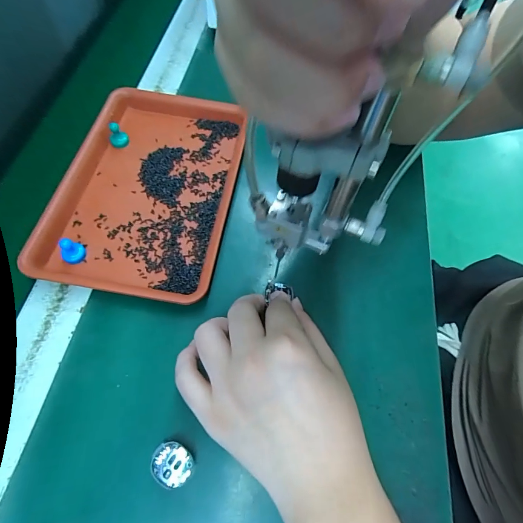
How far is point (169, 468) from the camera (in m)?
0.224
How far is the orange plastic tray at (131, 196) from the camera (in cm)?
33.2
